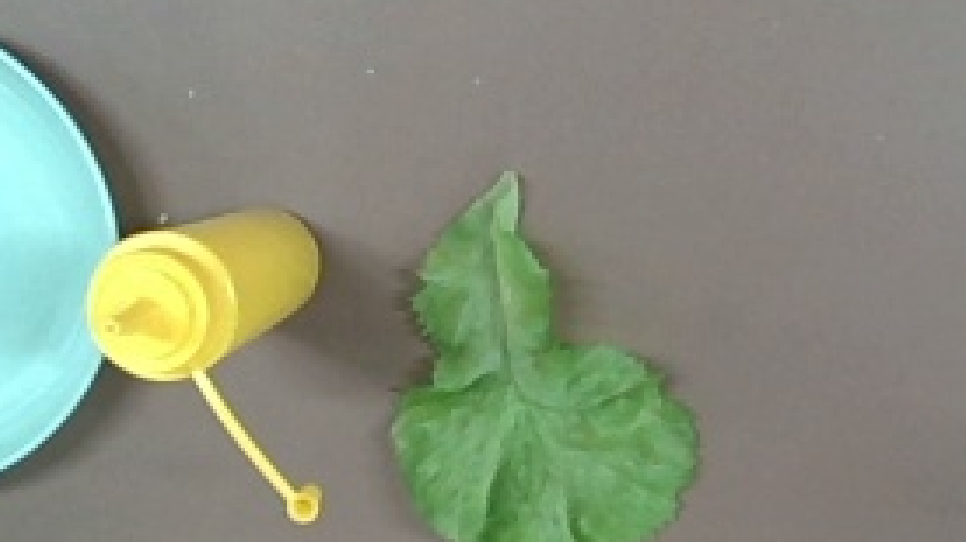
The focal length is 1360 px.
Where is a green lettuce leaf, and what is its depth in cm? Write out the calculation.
Position in the image: (547, 452)
Edges: (409, 480), (590, 348)
Size in the image = sqrt((590 - 409)^2 + (480 - 348)^2) = 224 px
Real size: about 9.1 cm
Depth = focal length * real size / size in the image = 1360 * 9.1 / 224 = 55.2 cm
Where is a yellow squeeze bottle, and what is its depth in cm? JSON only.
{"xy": [187, 295], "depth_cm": 41.2}
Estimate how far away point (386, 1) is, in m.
0.544
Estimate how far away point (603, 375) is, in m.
0.554
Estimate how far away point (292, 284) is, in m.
0.507
